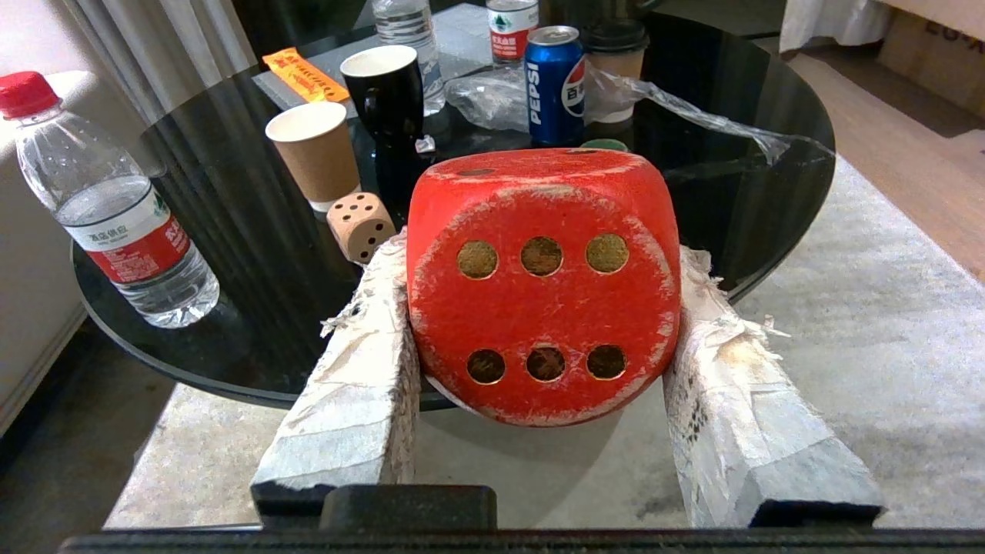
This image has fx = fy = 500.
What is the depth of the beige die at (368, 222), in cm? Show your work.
True span ≈ 5.2 cm
Edges: (336, 239), (388, 213)
Apparent span = √((388 - 336)² + (239 - 213)²) = 58 px
Distance from the camera = focal length × true span / apparent span = 500 × 5.2 / 58 = 44.8 cm
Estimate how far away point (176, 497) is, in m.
0.792
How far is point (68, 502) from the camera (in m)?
0.808
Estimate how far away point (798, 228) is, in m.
0.441
